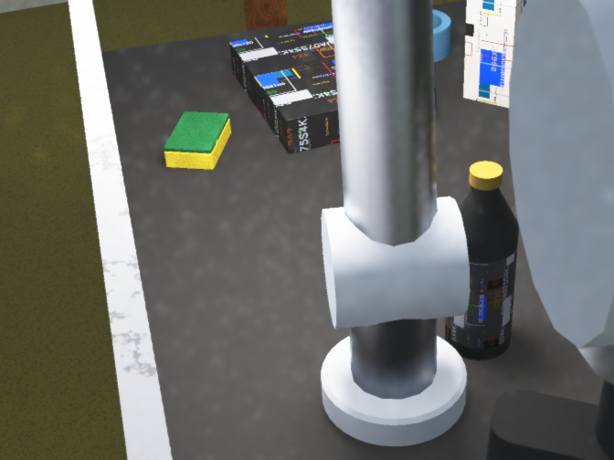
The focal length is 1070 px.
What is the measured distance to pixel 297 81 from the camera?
1478mm

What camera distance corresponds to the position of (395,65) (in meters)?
0.829

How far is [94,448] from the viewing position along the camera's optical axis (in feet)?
6.805

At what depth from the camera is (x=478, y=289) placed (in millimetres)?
1018

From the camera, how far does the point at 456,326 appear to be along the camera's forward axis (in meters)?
1.057

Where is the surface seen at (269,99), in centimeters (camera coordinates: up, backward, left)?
(17.7, -144.3, 5.0)

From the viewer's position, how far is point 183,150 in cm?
138.4

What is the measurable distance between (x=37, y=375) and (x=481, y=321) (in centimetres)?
144.0

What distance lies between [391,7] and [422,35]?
3.7cm

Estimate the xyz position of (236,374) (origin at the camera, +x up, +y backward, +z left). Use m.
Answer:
(-0.145, -1.070, 0.071)

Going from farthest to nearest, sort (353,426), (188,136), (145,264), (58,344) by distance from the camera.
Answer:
(58,344)
(188,136)
(145,264)
(353,426)

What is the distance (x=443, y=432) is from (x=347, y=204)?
0.790ft

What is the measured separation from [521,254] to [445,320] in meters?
0.177

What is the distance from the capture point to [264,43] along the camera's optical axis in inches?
62.42

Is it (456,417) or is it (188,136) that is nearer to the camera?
(456,417)

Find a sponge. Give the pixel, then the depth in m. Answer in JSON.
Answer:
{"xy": [197, 141], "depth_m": 1.397}

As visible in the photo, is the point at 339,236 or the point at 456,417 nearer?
the point at 339,236

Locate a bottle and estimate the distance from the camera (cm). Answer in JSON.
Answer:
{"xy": [486, 267], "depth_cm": 100.2}

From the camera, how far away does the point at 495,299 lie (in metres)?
1.026
